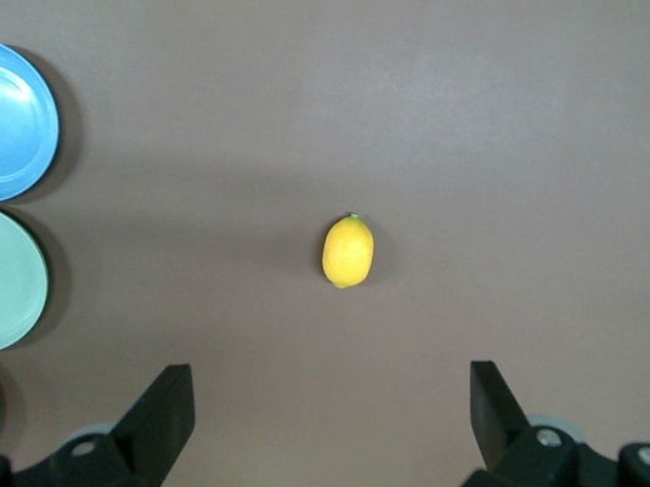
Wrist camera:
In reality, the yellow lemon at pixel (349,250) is 5.8 centimetres wide.
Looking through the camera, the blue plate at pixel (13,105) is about 56.7 centimetres away.
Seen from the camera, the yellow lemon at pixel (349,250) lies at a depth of 56.1 centimetres.
